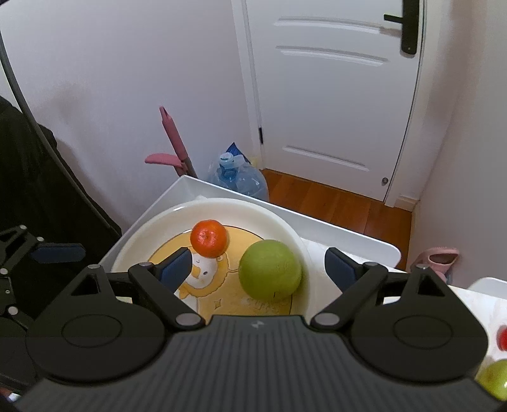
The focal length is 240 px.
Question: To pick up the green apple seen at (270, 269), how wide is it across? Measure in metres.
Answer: The breadth of the green apple seen at (270, 269) is about 0.052 metres.

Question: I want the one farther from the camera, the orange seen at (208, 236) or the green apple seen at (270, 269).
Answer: Between the orange seen at (208, 236) and the green apple seen at (270, 269), the more distant from the lens is the orange.

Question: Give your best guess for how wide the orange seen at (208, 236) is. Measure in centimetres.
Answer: The width across the orange seen at (208, 236) works out to 3.9 centimetres.

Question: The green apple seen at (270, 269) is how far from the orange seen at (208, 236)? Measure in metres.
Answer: A straight line from the orange seen at (208, 236) to the green apple seen at (270, 269) would be 0.077 metres long.

